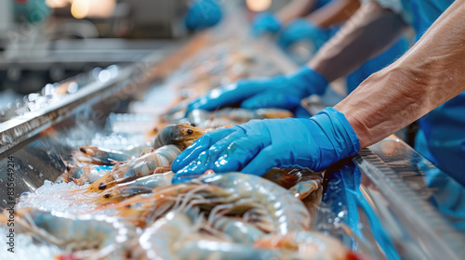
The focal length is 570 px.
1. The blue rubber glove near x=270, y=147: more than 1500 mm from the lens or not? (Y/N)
N
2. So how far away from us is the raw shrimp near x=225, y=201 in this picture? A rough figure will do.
Its depth is about 531 mm.
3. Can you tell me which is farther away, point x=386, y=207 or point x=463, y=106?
point x=463, y=106
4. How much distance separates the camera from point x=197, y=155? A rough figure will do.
Depth: 606 mm.
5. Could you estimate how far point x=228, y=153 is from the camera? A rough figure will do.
About 591 mm from the camera.
